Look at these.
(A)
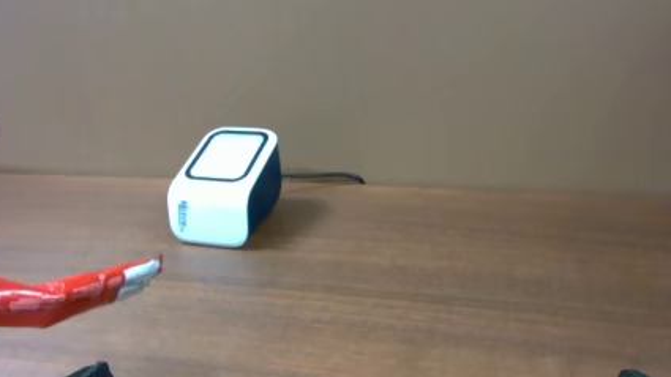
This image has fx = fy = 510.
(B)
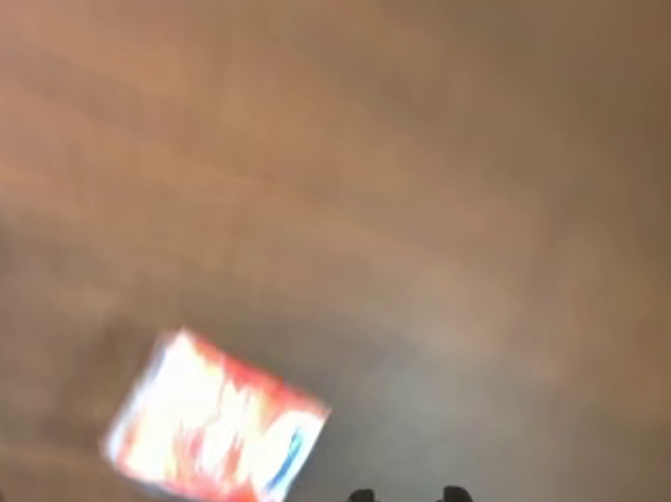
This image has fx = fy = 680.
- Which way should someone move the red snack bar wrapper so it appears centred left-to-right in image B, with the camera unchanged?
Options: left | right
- right
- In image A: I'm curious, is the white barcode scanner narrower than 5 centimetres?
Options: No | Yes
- No
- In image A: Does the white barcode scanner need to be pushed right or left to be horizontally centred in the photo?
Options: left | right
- right
